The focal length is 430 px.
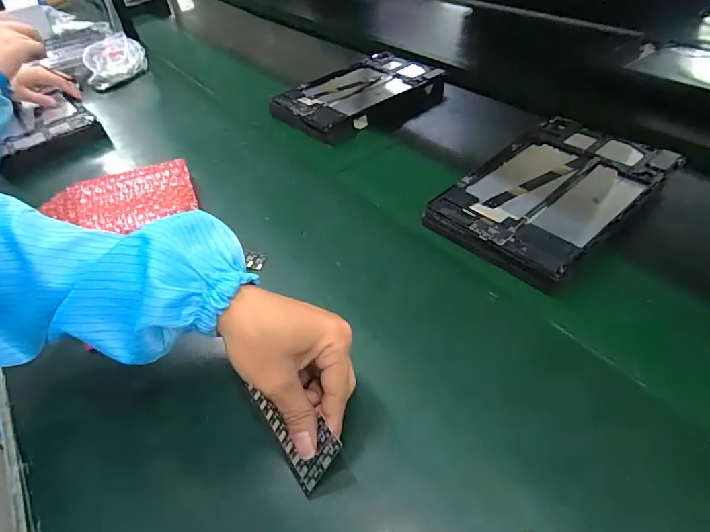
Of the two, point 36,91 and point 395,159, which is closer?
point 395,159

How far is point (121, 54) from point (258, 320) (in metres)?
0.81

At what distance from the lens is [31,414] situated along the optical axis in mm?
340

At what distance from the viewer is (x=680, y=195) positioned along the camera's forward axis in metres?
0.46

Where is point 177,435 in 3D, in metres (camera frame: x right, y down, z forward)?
(-0.134, 0.128, 0.321)

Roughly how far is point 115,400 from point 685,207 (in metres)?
0.59

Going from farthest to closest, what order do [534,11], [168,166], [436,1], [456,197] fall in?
[436,1] > [534,11] > [168,166] > [456,197]

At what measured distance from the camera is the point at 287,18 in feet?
3.35

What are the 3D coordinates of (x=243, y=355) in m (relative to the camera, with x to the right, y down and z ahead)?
(-0.067, 0.054, 0.256)

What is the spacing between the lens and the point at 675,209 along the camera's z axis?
0.46 m

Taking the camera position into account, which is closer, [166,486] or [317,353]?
[317,353]

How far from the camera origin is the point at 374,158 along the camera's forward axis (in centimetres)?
54.6

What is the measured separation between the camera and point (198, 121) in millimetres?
691

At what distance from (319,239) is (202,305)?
0.673 feet

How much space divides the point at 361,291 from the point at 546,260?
0.535 feet

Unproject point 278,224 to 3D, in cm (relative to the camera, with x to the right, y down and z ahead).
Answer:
(-8.4, -4.6, 46.7)

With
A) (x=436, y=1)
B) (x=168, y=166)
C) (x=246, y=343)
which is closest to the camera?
(x=246, y=343)

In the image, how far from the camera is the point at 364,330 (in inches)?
14.37

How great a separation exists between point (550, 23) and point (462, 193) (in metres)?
0.65

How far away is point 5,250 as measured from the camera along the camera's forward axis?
26.0 centimetres

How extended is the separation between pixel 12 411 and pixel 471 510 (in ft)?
1.17

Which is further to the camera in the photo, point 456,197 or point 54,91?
point 54,91

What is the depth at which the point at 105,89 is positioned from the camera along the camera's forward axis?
0.79 metres
